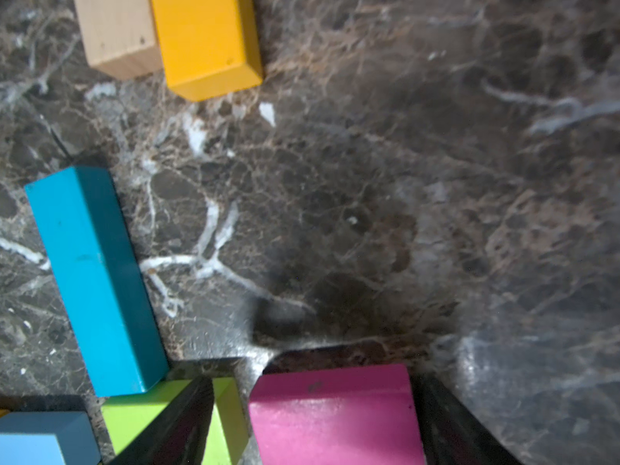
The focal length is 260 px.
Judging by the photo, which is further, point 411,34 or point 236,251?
point 236,251

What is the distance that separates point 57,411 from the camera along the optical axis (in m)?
0.143

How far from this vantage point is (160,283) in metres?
0.116

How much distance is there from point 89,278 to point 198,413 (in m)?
0.069

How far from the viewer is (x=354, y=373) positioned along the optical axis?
0.304 ft

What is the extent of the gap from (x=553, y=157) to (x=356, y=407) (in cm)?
9.4

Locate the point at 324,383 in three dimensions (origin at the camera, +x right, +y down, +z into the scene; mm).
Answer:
(5, 50, 91)

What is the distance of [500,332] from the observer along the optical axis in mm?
88

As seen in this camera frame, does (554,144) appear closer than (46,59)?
Yes

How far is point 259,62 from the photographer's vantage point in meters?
0.091

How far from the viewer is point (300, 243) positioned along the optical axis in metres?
0.100

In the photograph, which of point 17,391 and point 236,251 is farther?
point 17,391

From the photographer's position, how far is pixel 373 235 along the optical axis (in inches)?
3.68

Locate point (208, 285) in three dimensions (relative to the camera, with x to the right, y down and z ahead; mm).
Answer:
(-43, 21, 111)

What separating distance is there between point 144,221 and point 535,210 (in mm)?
146

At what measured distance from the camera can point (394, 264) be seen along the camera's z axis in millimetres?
93

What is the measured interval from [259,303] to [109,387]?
0.075 m

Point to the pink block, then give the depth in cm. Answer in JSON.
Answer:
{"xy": [333, 414], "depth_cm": 8.6}
